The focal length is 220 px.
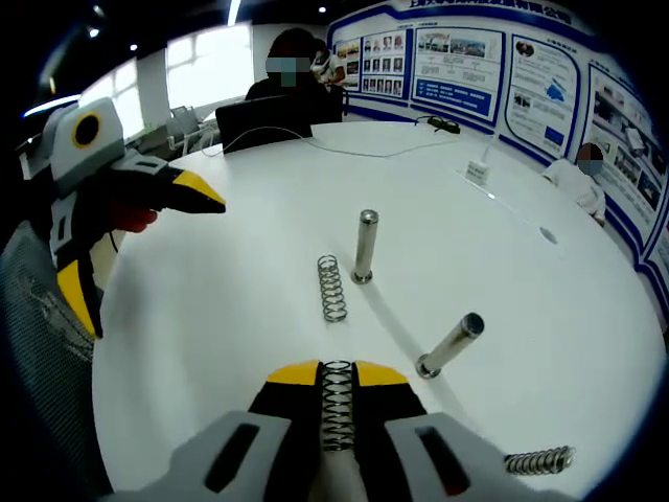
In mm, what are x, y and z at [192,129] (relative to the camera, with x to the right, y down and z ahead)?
(-1458, -1301, 1560)

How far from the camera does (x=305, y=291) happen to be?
0.533 ft

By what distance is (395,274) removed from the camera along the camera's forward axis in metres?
0.175

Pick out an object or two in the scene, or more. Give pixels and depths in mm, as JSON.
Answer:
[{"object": "loose spring", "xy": [331, 289], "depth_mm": 162}]

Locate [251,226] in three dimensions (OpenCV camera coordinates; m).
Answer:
(-0.093, -0.035, 0.220)

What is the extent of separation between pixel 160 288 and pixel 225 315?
86 millimetres

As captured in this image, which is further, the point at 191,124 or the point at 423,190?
the point at 191,124

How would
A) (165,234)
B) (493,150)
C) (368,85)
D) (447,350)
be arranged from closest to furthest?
(447,350), (165,234), (493,150), (368,85)

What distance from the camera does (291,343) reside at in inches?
5.21

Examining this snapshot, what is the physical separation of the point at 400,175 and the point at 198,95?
469.4 cm

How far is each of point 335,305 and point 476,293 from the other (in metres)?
0.120

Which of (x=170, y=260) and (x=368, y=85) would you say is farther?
(x=368, y=85)

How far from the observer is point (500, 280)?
0.556 ft

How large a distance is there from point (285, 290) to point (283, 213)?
0.106 meters

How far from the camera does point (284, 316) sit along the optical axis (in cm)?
14.6

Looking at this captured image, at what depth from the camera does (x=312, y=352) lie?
5.03 inches

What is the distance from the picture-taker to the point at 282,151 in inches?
16.16

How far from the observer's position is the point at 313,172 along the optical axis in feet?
1.058
